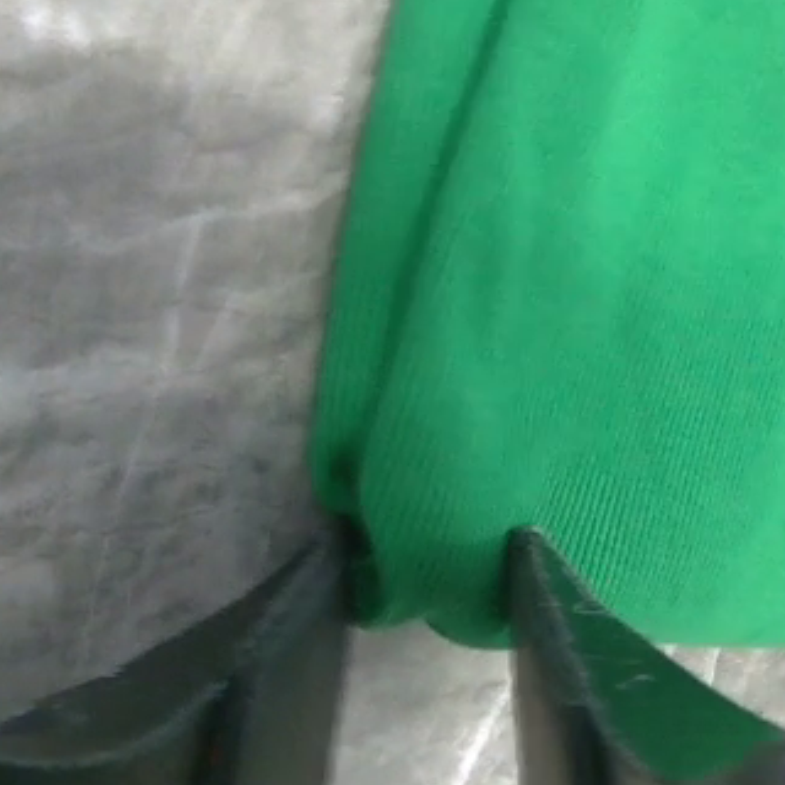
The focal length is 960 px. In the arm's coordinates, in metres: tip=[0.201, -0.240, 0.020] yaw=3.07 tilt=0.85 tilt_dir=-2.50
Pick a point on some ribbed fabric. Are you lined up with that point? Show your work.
Ribbed fabric: pixel (744, 118)
Going straight down, the gripper lands at: (409, 536)
Offset right in the image ≈ 0.076 m
Offset up in the image ≈ 0.061 m
Image right, in the arm's axes = (cos(yaw), sin(yaw)) = (cos(3.07), sin(3.07)) = (-0.997, 0.072)
Image up, in the arm's axes = (-sin(yaw), cos(yaw)) = (-0.072, -0.997)
Move = offset right × image right + offset up × image up = 0.076 × (-0.997, 0.072) + 0.061 × (-0.072, -0.997) = (-0.080, -0.055) m
New position = tip + move = (0.201, -0.240) + (-0.080, -0.055) = (0.121, -0.295) m
Length of the move = √((-0.080)² + (-0.055)²) = 0.097 m
Lined up (within 0.02 m)? 0.097 ≥ 0.02, so no
